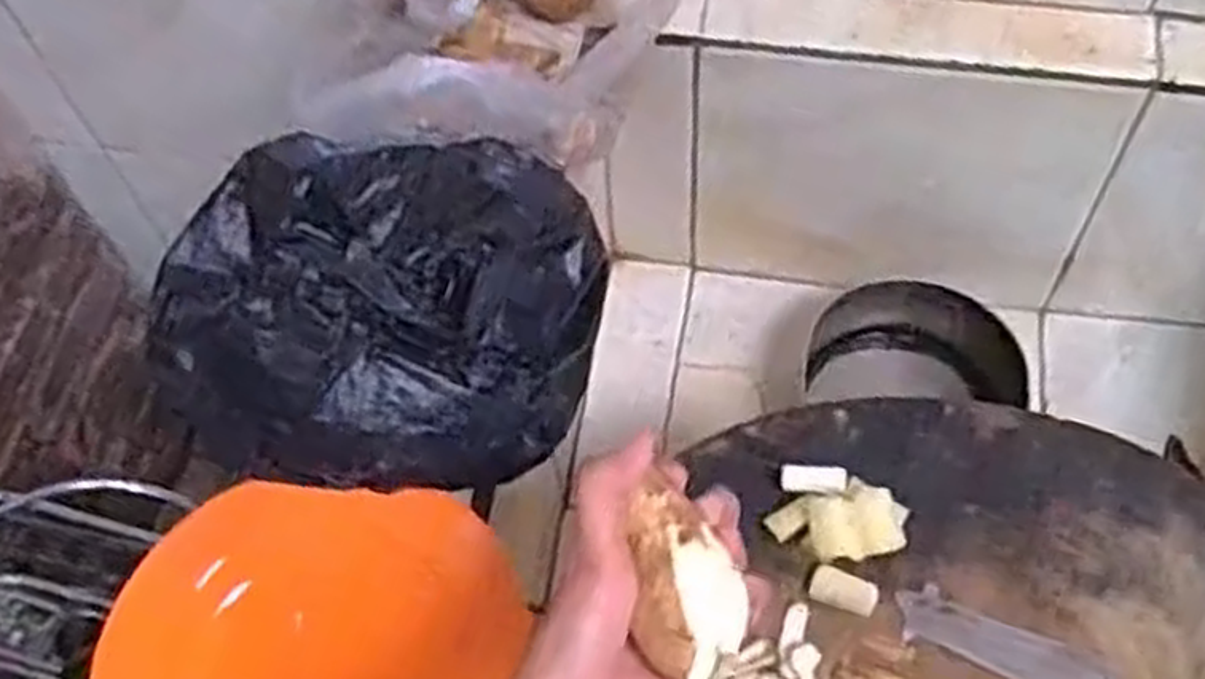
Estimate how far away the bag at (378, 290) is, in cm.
63.5
